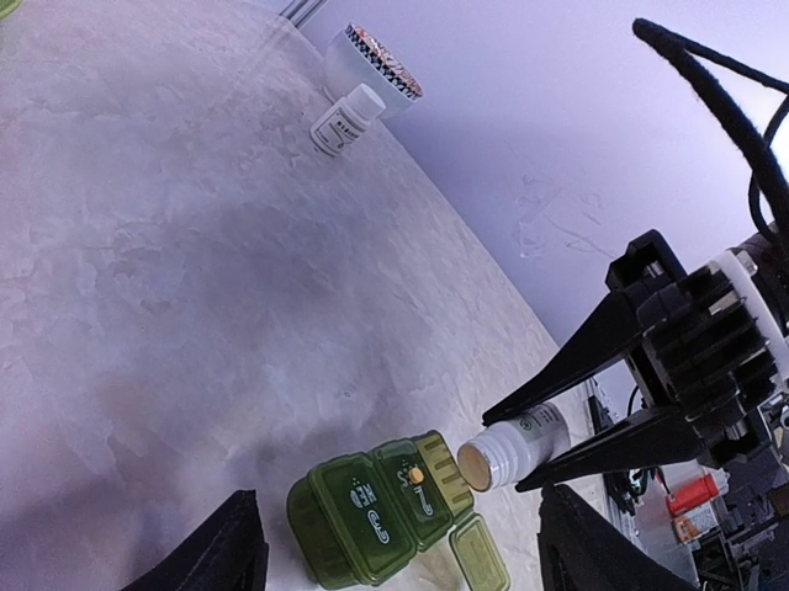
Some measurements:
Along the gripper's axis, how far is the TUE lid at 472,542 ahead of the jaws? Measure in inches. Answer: 1.5
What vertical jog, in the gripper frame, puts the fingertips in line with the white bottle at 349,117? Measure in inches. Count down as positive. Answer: -2.8
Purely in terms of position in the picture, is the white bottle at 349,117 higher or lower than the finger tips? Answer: higher
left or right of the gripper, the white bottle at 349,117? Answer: left
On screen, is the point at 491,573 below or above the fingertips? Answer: below
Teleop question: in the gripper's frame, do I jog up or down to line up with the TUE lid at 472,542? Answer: down
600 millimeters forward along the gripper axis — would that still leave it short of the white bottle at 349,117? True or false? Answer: false
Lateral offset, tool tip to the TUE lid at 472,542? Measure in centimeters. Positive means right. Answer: +3.2
